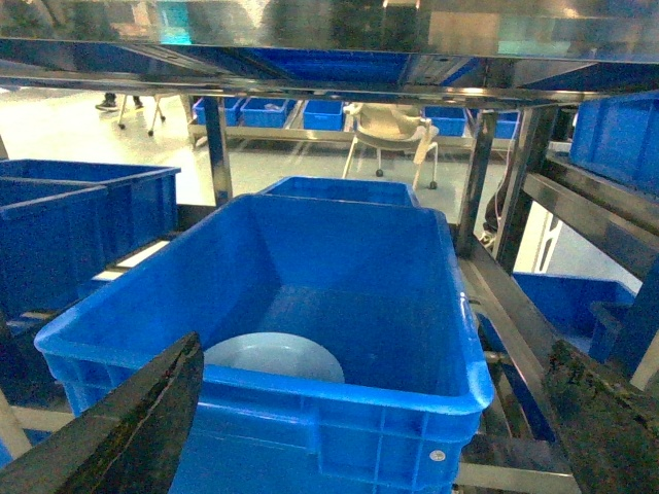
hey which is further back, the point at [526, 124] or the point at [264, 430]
the point at [526, 124]
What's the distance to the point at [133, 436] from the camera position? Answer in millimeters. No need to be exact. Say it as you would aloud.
seventy-one millimetres
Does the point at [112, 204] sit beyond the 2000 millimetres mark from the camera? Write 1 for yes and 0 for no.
0
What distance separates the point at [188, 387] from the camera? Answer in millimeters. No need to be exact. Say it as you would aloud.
ninety millimetres
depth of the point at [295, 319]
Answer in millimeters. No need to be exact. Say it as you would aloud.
six hundred fifty-eight millimetres
